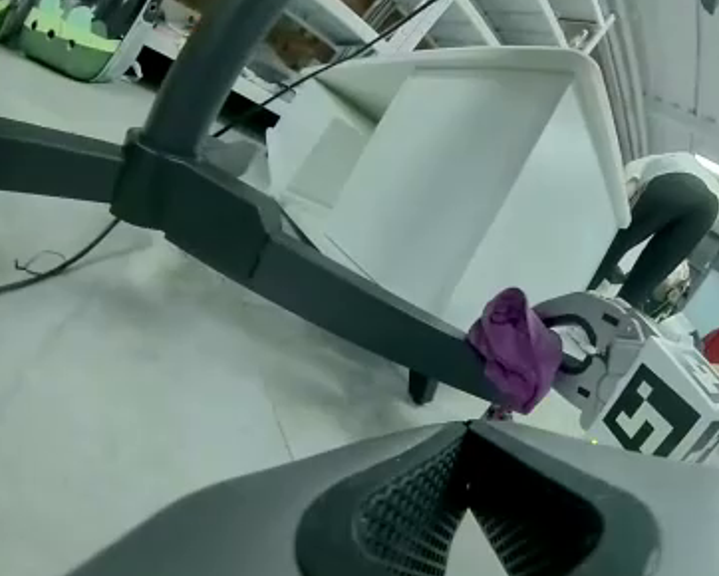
**Question:** How far off is the spot at pixel column 251, row 298 from whoever took this picture?
**Answer:** 37.7 centimetres

**Question:** How far apart are the spot at pixel column 406, row 223 and the spot at pixel column 215, row 312 in real space, point to point?
**Answer:** 23.5 centimetres

**Question:** Given 13 centimetres, is the spot at pixel column 215, row 312 nearer the camera than that? Answer yes or no.
**Answer:** No

